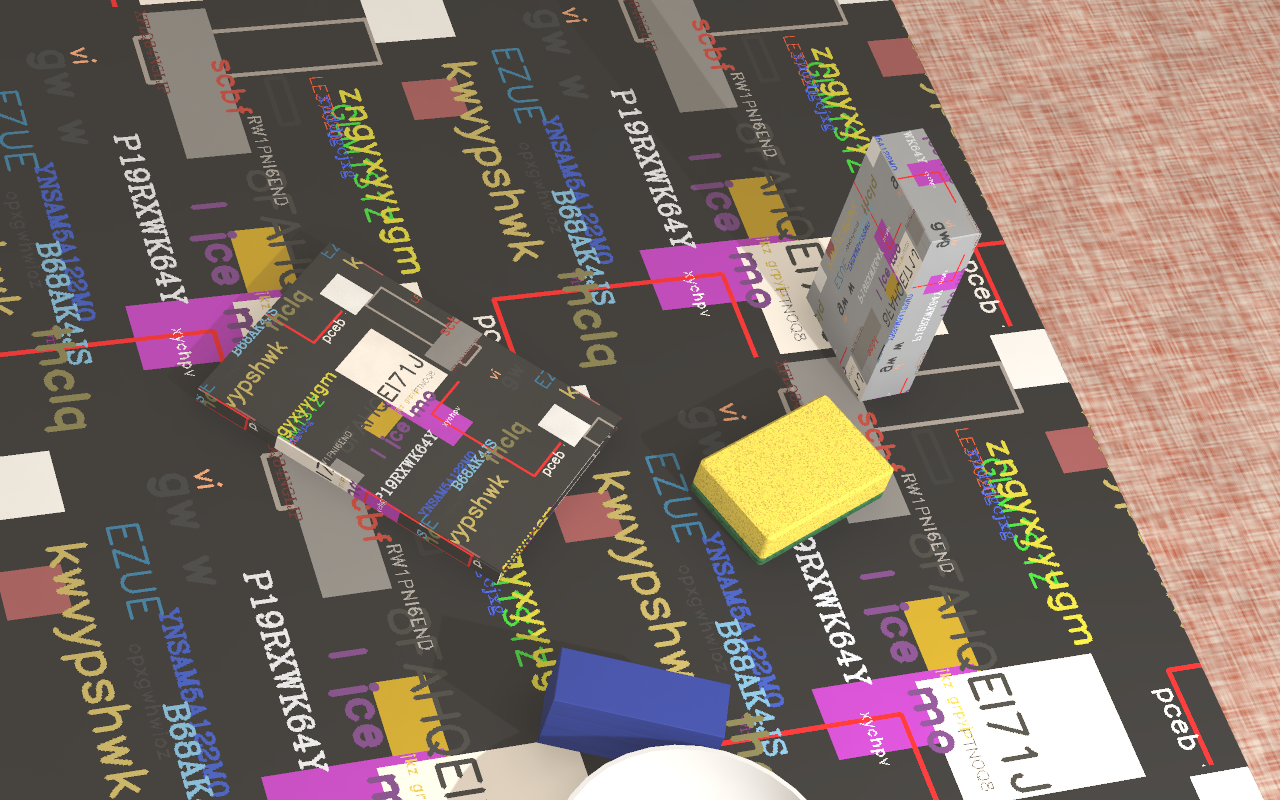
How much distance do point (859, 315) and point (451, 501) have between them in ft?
1.02

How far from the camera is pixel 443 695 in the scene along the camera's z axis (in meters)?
2.11

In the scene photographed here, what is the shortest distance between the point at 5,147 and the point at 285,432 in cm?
28.7

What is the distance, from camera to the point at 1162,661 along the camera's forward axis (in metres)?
2.25

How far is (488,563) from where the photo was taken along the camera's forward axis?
216.4cm

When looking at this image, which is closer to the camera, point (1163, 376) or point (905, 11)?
point (1163, 376)

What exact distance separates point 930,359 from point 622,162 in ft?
0.83

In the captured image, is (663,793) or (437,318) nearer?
(663,793)

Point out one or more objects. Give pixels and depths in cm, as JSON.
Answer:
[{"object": "block", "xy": [628, 707], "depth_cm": 207.9}, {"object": "sponge", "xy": [791, 479], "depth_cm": 223.4}]

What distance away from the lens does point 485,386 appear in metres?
2.25

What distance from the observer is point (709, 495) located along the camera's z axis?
7.332 ft

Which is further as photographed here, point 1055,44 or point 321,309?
point 1055,44

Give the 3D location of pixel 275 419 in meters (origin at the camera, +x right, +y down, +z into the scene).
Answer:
(-0.228, 0.012, 2.195)

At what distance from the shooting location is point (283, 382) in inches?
87.15

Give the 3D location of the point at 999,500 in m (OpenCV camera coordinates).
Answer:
(0.236, 0.066, 2.302)

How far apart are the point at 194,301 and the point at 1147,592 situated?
25.37 inches

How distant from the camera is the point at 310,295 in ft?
7.42

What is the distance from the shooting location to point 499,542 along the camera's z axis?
217.6cm
